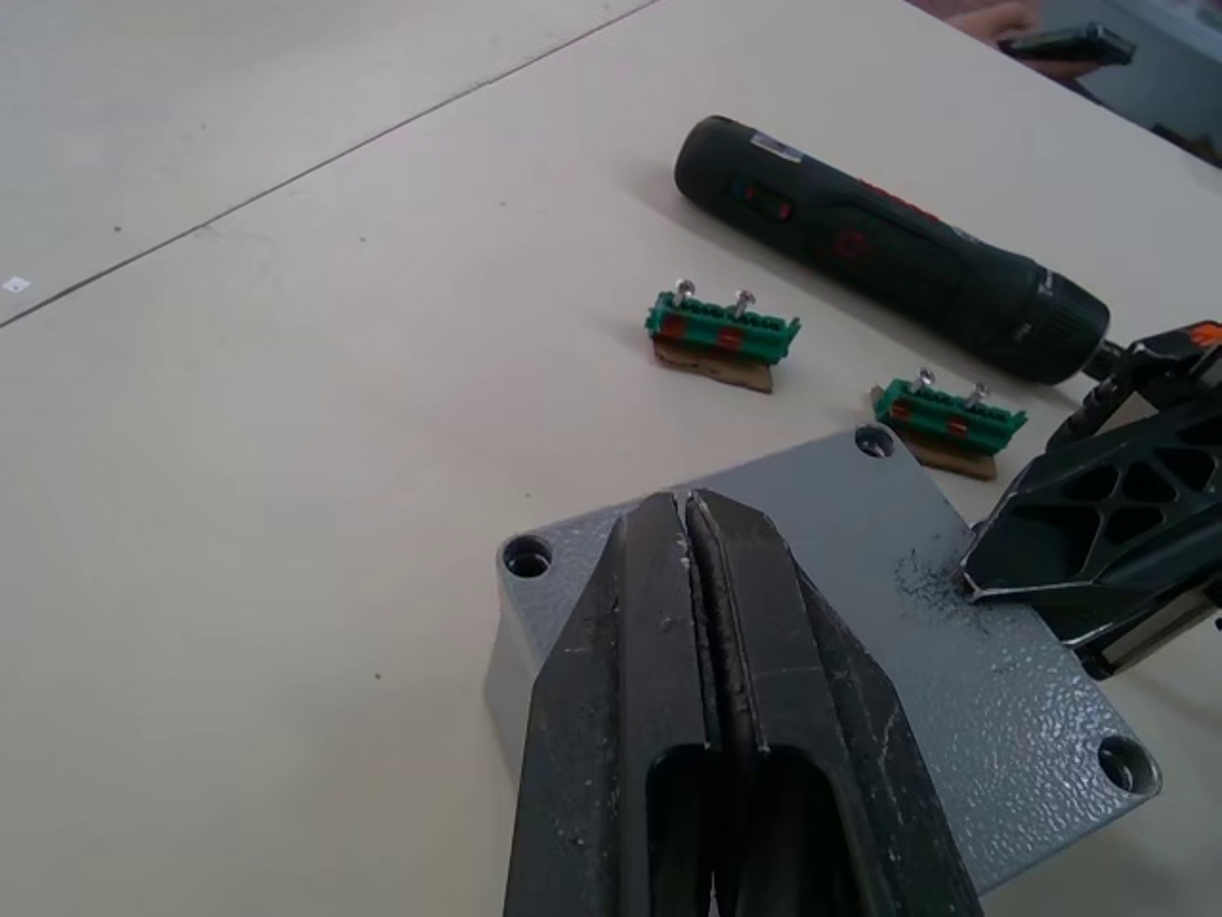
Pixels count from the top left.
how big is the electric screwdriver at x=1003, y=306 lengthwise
17.0 cm
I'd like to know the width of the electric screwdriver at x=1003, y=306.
3.3 cm
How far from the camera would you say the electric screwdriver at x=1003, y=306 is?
26.7 cm
